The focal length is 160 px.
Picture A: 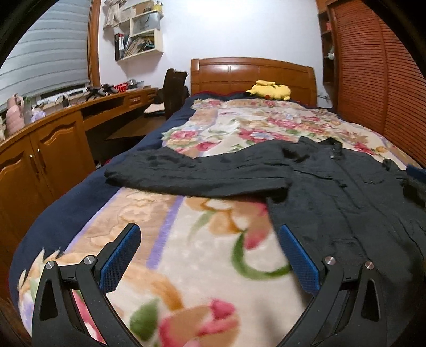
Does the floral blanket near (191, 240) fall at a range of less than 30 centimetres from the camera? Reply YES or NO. YES
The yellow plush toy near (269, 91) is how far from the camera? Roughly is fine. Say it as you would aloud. one hundred twenty-five centimetres
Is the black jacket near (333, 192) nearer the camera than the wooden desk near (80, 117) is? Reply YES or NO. YES
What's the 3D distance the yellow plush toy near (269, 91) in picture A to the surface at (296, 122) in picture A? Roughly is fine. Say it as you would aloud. sixty-six centimetres
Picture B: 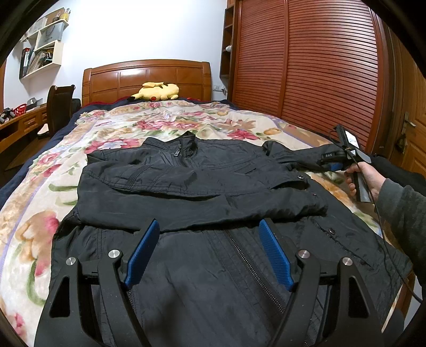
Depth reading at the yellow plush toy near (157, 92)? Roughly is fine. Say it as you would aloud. one hundred twenty-three centimetres
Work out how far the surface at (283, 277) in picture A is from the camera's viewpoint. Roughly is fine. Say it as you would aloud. fifteen centimetres
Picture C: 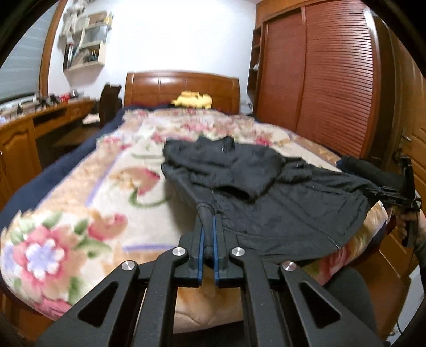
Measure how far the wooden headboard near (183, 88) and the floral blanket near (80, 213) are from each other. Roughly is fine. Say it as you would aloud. one hundred seventy-five centimetres
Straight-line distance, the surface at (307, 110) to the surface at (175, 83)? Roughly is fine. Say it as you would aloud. one hundred thirty-seven centimetres
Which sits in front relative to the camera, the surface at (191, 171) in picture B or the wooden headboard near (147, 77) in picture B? the surface at (191, 171) in picture B
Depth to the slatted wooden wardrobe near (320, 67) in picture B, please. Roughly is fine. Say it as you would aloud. fifty-nine centimetres
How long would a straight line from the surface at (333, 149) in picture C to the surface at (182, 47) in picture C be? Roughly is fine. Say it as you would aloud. one hundred eighty-four centimetres
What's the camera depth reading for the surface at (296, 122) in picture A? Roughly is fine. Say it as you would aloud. seventy-eight centimetres
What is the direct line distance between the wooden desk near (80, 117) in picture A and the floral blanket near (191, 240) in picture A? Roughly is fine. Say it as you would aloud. ninety-one centimetres
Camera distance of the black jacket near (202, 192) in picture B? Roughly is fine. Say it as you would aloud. twenty-seven centimetres
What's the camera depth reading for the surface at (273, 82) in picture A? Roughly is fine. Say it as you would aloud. one hundred thirty-four centimetres
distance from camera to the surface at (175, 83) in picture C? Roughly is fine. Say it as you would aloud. one hundred fifty-eight centimetres
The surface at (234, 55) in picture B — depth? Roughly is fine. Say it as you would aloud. one hundred twenty centimetres
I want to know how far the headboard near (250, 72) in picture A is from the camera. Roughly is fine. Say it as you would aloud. one hundred thirty-four centimetres
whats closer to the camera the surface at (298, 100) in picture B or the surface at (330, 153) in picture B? the surface at (330, 153) in picture B
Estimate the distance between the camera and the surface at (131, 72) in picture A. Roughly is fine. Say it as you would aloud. one hundred forty-nine centimetres
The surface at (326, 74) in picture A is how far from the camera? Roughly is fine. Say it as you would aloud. one hundred nineteen centimetres
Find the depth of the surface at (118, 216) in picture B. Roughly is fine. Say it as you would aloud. twenty-one centimetres
